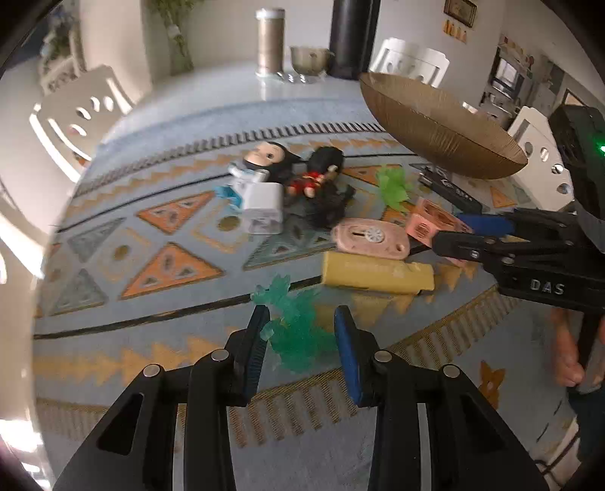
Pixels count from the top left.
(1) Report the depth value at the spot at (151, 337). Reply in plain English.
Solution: The distance between the lens and the spot at (151, 337) is 118 mm.
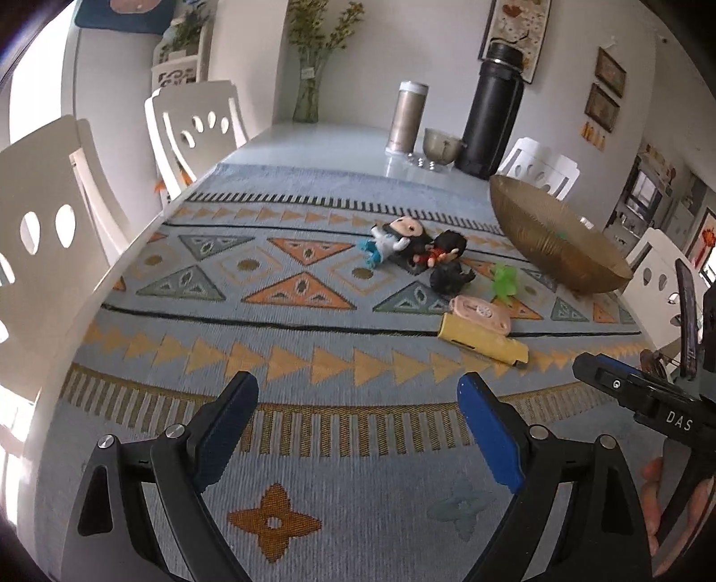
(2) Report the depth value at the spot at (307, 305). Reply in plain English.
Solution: The distance between the lens and the spot at (307, 305) is 198 mm.
